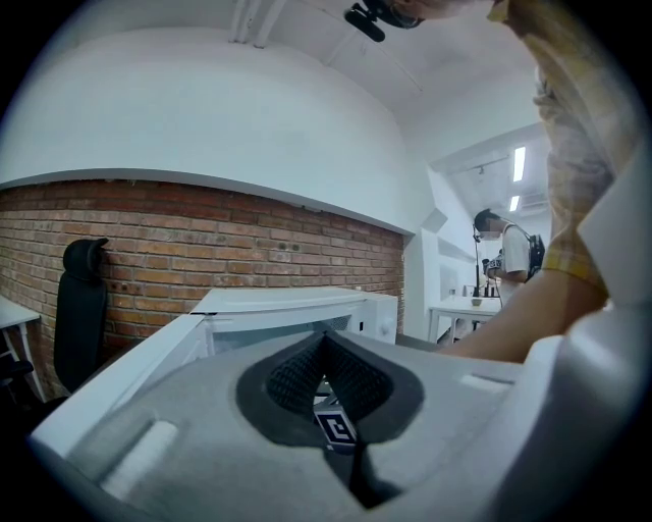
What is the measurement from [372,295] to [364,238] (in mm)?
735

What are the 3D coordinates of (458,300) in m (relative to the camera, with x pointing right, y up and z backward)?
(1.377, -0.418, -1.272)

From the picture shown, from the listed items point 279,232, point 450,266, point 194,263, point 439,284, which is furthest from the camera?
point 450,266

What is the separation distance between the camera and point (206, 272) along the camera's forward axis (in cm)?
57.0

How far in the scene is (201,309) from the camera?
0.19 m

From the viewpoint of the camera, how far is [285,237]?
77.8cm

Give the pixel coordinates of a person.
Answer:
(504, 246)

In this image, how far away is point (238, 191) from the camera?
616mm

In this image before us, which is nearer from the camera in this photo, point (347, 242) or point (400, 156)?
point (347, 242)

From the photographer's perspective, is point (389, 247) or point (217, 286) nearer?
point (217, 286)

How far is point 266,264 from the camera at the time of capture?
716mm

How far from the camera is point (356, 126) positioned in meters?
0.97

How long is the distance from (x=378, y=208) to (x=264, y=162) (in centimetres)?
75.5

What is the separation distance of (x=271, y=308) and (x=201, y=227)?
0.60m

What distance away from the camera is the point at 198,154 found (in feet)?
1.46

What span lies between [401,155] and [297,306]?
1.78 metres

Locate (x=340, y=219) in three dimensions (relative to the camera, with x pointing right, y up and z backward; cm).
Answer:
(9.8, 26.2, -98.1)

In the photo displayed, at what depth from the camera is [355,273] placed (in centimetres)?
101.2
